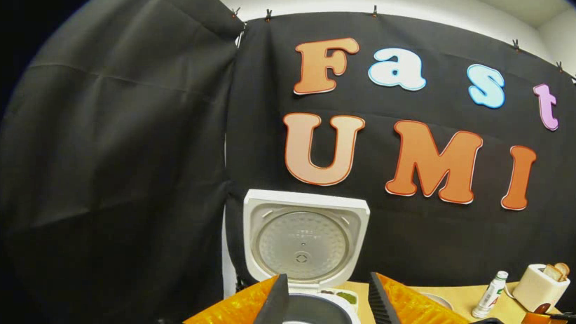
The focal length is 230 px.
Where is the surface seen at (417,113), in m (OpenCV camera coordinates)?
(0.472, -0.219, 0.719)

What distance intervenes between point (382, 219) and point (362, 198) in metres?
0.12

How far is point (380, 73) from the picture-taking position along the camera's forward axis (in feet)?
2.58

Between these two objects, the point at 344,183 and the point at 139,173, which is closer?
the point at 139,173

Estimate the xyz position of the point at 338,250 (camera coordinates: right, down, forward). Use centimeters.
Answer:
(10.1, 20.5, 41.8)

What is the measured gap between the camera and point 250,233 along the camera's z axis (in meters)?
0.42

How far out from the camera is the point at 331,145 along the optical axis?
0.86 metres

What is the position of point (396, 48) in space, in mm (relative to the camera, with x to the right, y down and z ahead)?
(425, -566, 762)

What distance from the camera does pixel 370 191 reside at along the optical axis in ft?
2.58

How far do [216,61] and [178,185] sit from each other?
637 millimetres

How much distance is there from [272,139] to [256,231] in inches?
24.66

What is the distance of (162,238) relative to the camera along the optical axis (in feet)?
2.19

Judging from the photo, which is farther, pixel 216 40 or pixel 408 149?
pixel 216 40

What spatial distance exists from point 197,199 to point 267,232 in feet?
1.83

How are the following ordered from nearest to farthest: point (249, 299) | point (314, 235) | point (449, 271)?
point (249, 299) < point (314, 235) < point (449, 271)

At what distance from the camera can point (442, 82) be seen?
0.68 metres

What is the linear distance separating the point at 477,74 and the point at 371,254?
3.183 feet

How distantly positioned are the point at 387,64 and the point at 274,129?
0.57 metres

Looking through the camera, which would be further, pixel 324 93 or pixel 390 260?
pixel 324 93

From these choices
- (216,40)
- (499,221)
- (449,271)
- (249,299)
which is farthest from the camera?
(216,40)

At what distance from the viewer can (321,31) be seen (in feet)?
2.93

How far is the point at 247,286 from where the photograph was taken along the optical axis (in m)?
1.04

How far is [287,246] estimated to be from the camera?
426mm
